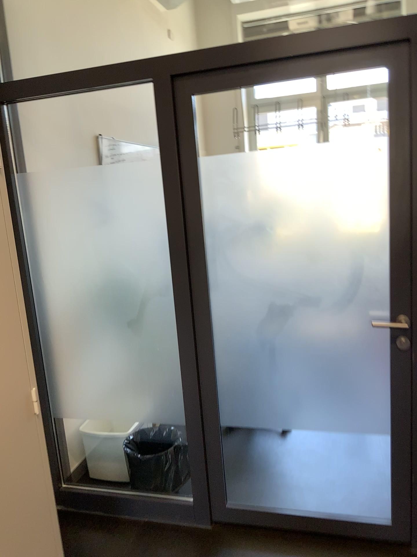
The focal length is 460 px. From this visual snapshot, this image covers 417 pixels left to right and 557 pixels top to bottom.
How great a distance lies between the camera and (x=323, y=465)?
2594 mm

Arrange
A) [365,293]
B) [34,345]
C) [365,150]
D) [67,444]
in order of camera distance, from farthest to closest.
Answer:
[67,444] > [365,293] > [365,150] > [34,345]

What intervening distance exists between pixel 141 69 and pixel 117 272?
0.88 metres

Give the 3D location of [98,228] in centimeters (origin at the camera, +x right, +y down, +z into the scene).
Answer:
(-51, -20, 214)

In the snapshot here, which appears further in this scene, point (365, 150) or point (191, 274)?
point (191, 274)

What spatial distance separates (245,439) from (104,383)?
1094 millimetres

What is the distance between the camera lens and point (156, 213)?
2.05 meters

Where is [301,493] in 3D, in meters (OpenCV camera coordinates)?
(0.48, 1.13, 2.38)

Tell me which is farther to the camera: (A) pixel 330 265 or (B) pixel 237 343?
(B) pixel 237 343

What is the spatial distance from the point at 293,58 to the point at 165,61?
514 mm

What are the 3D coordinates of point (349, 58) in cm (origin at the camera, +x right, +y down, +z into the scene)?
(53, -79, 172)

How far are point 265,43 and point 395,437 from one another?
5.48 ft

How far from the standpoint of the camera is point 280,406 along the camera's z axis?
2.09 meters

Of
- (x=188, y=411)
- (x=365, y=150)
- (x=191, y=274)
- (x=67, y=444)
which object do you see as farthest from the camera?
(x=67, y=444)

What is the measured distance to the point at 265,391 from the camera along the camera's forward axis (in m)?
2.10

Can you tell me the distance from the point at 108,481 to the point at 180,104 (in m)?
1.95

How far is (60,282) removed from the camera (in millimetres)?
2268

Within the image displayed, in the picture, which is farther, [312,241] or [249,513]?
[249,513]

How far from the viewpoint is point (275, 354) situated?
206 centimetres

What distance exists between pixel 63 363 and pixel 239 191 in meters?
1.25

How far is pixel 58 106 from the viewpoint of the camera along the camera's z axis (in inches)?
104

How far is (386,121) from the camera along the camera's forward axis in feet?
5.68

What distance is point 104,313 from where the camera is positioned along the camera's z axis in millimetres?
2225
